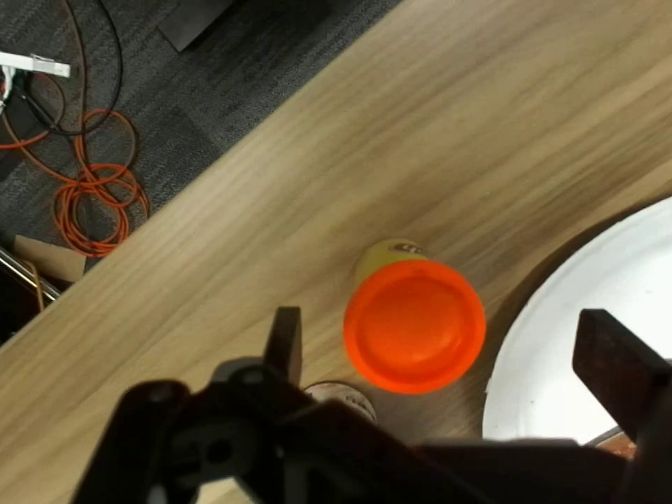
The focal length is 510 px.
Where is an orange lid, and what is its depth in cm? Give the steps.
Pixel: (414, 317)
Edges: (344, 327), (485, 327)
Apparent size = 485 − 344 = 141 px
Actual size ≈ 5.0 cm
Distance from the camera = focal length × actual size / apparent size = 510 × 5.0 / 141 = 18.1 cm
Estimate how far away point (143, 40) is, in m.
1.174
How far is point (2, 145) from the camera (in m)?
1.239
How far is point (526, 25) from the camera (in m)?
0.202
